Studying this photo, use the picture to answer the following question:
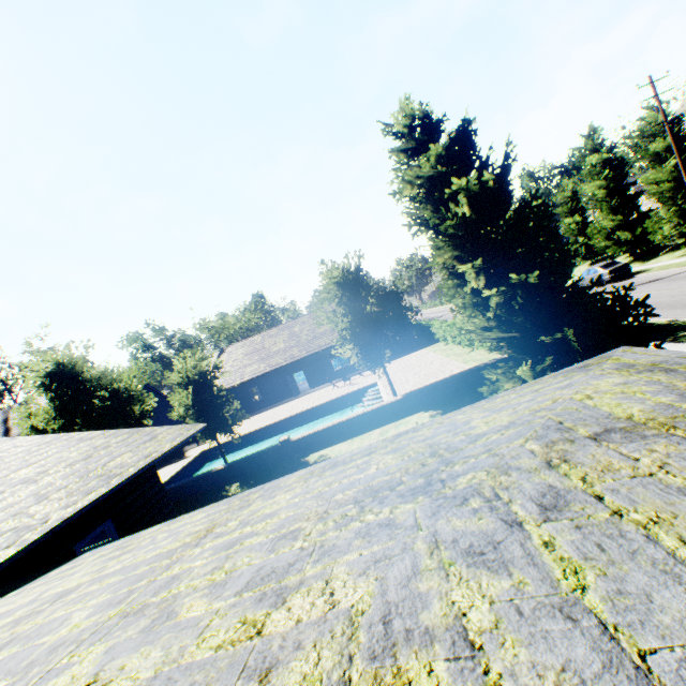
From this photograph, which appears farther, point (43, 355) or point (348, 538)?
point (43, 355)

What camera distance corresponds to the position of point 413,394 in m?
15.4

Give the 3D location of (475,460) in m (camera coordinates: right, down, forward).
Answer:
(0.87, 0.77, 2.26)

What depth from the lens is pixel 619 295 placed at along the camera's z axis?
31.3ft

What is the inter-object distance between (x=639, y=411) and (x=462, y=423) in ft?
4.97

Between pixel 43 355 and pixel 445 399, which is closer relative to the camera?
pixel 445 399

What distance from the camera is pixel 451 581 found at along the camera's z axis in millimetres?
1229

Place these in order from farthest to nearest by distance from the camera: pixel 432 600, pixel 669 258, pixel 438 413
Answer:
pixel 669 258 → pixel 438 413 → pixel 432 600

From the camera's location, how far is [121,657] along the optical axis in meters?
1.48

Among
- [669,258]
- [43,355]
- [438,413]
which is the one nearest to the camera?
[438,413]

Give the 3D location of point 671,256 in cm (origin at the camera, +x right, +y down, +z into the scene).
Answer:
(2564, -673, 2677)

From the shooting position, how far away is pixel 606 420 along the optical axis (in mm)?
2336

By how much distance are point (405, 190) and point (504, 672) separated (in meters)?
11.4

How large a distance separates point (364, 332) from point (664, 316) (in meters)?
12.6

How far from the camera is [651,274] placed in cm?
2394

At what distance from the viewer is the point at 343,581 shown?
4.56 ft

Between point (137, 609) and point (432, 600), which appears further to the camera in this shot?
point (137, 609)

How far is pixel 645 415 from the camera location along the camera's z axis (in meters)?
2.30

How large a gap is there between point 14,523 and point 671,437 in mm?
8067

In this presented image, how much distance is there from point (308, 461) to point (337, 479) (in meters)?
11.8

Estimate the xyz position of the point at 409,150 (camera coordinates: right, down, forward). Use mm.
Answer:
(2081, -5977, 10656)

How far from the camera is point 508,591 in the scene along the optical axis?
1.14 m

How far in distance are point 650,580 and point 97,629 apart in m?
2.61
